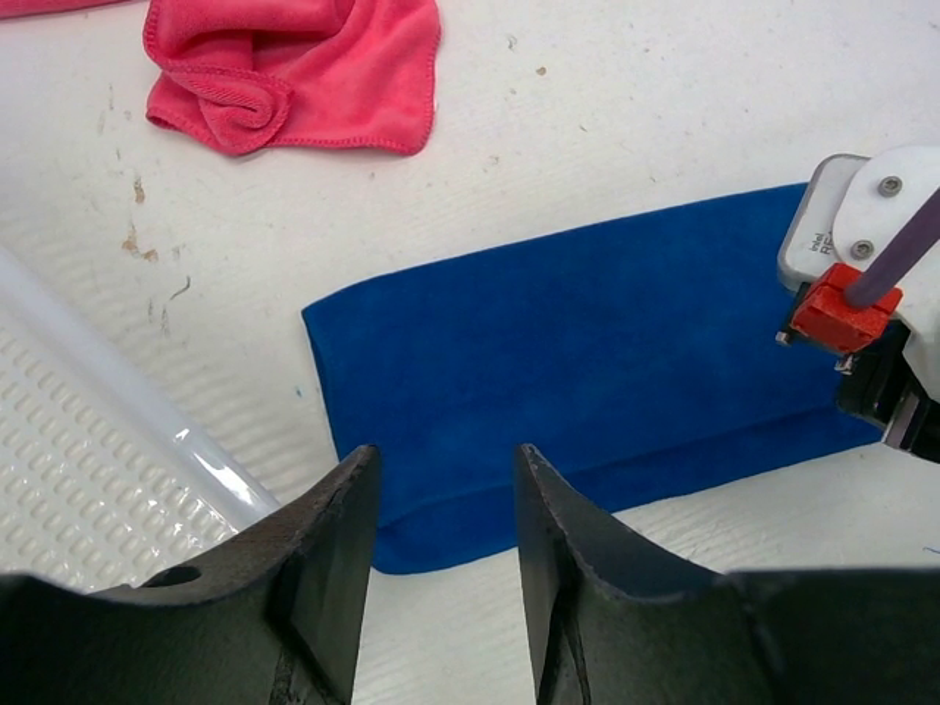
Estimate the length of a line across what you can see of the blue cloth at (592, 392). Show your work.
Actual span ≈ 15.8 cm
Edges: (547, 237), (626, 507)
Apparent span = √((626 - 547)² + (507 - 237)²) = 281 px
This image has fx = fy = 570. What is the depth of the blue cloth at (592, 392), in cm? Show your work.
Distance = focal length × actual span / apparent span = 570 × 15.8 / 281 = 32.0 cm
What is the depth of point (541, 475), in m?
0.12
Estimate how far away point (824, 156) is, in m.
0.36
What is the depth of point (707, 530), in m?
0.31
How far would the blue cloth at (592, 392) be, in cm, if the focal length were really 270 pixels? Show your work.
Distance = focal length × actual span / apparent span = 270 × 15.8 / 281 = 15.2 cm
